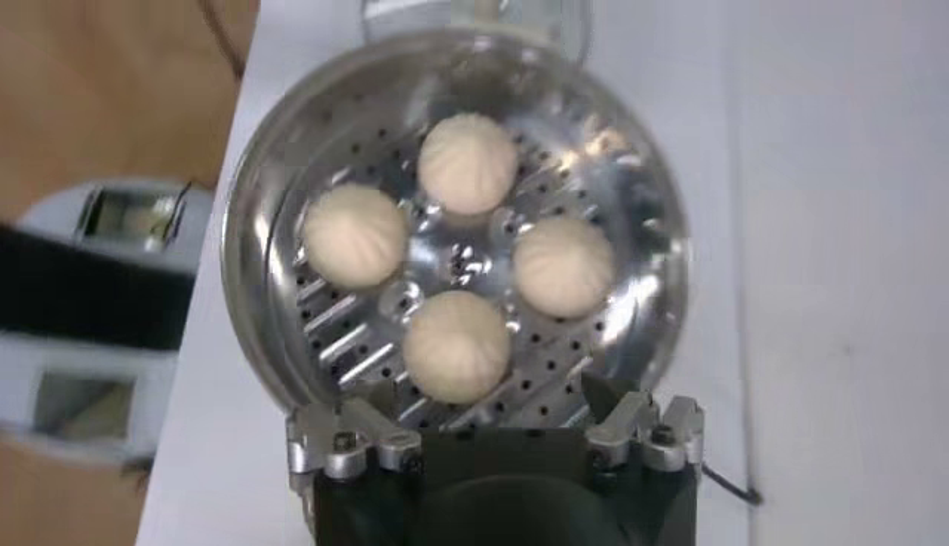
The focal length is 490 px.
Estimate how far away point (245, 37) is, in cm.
142.8
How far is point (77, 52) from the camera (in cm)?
135.1
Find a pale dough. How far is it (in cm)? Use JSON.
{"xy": [455, 347], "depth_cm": 30.8}
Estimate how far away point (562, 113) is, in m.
0.383
